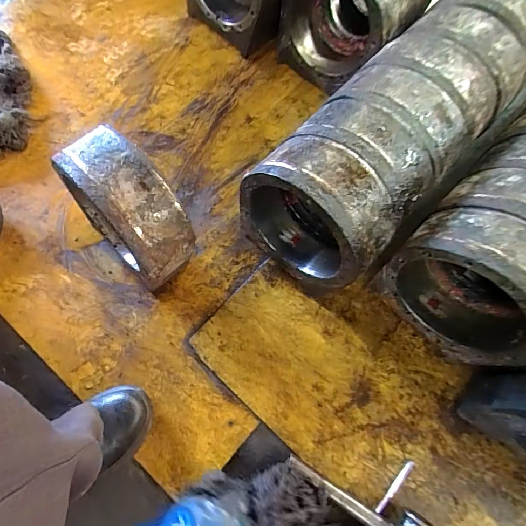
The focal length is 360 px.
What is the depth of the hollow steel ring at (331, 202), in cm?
56.1
